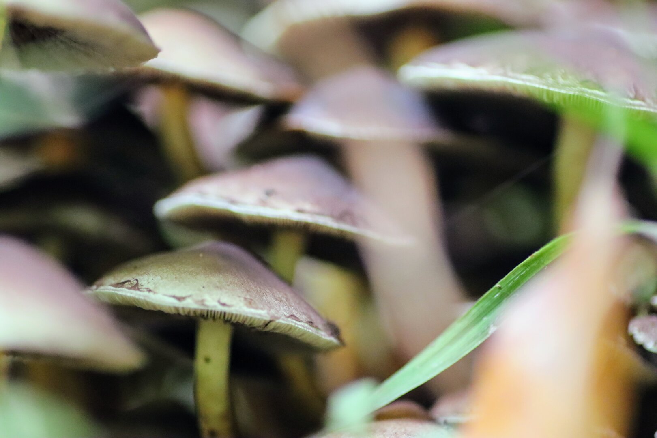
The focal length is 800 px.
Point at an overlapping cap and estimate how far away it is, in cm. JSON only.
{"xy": [281, 201], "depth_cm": 11.8}
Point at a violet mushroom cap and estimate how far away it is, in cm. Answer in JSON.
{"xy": [217, 293], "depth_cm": 10.2}
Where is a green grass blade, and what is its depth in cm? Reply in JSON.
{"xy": [465, 328], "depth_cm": 10.2}
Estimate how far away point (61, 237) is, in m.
0.142
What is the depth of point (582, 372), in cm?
8.5
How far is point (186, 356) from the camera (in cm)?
13.2
